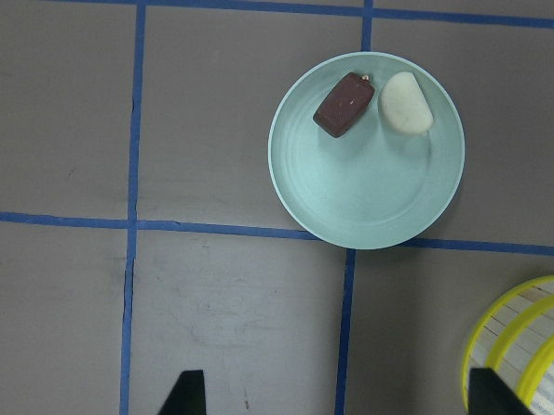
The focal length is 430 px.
Query: Should the hand be moved left or right to match up with the plate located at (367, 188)?
Result: The answer is right.
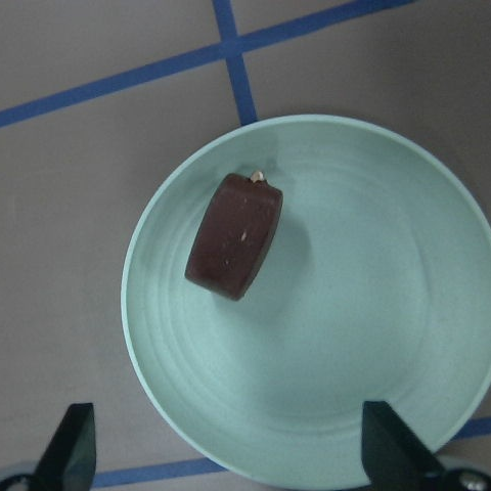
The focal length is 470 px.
Query: Should the hand be moved left or right to match up with the plate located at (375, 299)?
Result: The answer is right.
